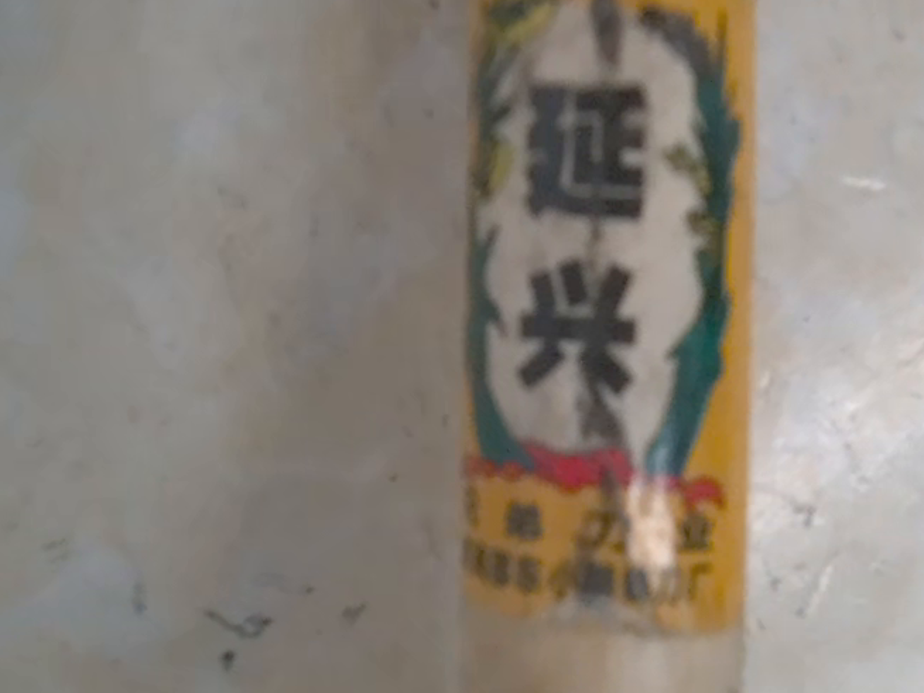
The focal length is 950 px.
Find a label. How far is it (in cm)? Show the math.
Location: (595, 324)
Edges: (473, 129), (751, 134)
Size in the image = sqrt((751 - 473)**2 + (134 - 129)**2) = 278 px
Real size ~ 2.1 cm
Distance from the camera = focal length * real size / size in the image = 950 * 2.1 / 278 = 7.2 cm
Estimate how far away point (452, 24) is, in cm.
9.9
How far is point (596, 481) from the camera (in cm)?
6.9
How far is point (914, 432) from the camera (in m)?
0.117
